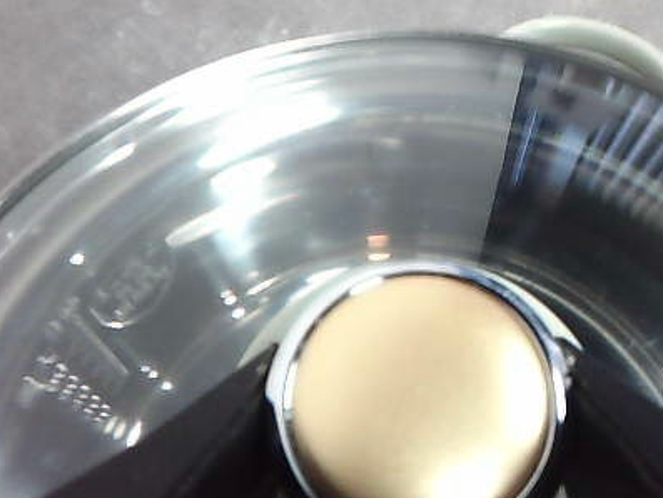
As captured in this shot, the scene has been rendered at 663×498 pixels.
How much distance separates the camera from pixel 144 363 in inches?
8.12

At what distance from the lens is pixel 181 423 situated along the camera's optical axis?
0.342 ft

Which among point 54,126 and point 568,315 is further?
point 54,126

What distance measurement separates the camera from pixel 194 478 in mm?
96

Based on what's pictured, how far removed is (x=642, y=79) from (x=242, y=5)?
0.875 ft

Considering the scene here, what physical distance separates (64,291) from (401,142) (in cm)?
9.6

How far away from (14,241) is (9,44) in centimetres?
25.4

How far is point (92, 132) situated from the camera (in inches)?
8.14

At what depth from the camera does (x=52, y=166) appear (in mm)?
203

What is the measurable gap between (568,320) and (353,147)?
7.8 centimetres

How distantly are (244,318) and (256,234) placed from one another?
2.3cm

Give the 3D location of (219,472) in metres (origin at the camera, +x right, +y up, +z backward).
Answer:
(-0.014, -0.029, -0.103)

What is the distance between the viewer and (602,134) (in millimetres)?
201

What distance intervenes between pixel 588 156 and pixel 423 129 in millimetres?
47

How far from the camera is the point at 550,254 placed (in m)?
0.211

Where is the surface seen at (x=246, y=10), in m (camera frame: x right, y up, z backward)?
(-0.046, 0.129, -0.413)

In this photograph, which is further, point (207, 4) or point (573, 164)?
point (207, 4)

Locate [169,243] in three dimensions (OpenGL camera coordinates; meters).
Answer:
(-0.042, 0.002, -0.208)

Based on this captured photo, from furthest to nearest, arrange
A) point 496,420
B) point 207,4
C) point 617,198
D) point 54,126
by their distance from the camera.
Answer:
point 207,4 > point 54,126 > point 617,198 > point 496,420

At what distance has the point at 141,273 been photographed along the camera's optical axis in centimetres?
20.5

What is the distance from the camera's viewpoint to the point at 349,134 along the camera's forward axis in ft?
0.702

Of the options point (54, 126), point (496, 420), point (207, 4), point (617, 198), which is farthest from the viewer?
point (207, 4)
